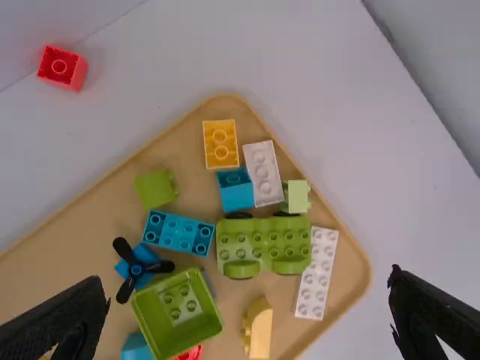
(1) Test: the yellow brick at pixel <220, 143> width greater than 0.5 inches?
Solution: yes
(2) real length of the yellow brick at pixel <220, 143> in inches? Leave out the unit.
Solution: 2
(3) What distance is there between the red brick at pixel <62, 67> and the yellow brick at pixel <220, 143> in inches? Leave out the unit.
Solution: 7
